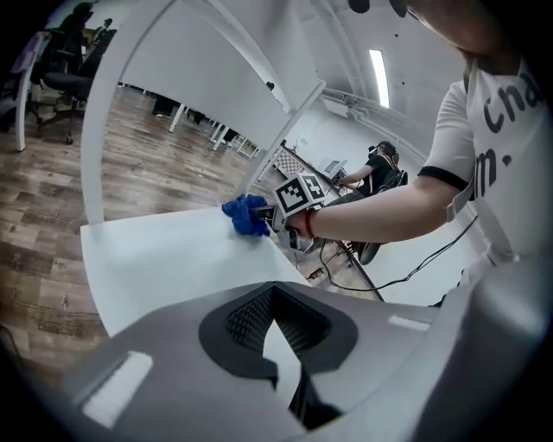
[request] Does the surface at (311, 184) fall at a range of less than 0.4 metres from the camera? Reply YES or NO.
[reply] YES
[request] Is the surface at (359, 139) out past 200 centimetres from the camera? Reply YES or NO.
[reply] YES
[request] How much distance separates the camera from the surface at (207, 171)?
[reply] About 135.4 centimetres from the camera.
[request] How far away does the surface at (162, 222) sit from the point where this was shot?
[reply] 19.5 centimetres.
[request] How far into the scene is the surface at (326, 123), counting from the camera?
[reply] The depth is 352.1 centimetres.
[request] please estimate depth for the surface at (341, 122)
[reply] The surface at (341, 122) sits about 321.0 centimetres away.
